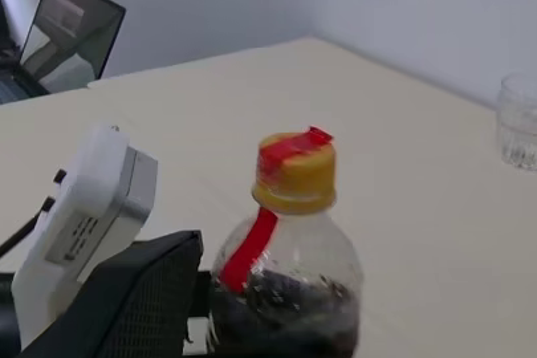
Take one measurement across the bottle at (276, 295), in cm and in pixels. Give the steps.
True size ≈ 5.9 cm
Endpoints: (213, 290), (359, 302)
Size in the image = √((359 - 213)² + (302 - 290)²) = 146 px
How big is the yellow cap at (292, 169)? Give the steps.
True size ≈ 2.9 cm
Endpoints: (292, 133), (294, 214)
Size in the image = √((294 - 292)² + (214 - 133)²) = 81 px
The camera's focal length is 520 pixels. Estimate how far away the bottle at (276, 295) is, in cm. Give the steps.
Distance = focal length · true size / size in the image = 520 · 5.9 / 146 = 21.0 cm
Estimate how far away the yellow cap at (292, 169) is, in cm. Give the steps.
Distance = focal length · true size / size in the image = 520 · 2.9 / 81 = 18.6 cm
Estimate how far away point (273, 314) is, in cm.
19.5
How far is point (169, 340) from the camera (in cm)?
8.4
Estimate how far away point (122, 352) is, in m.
0.066
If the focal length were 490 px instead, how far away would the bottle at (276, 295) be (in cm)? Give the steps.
Distance = focal length · true size / size in the image = 490 · 5.9 / 146 = 19.8 cm
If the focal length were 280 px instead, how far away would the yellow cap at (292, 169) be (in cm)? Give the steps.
Distance = focal length · true size / size in the image = 280 · 2.9 / 81 = 10.0 cm
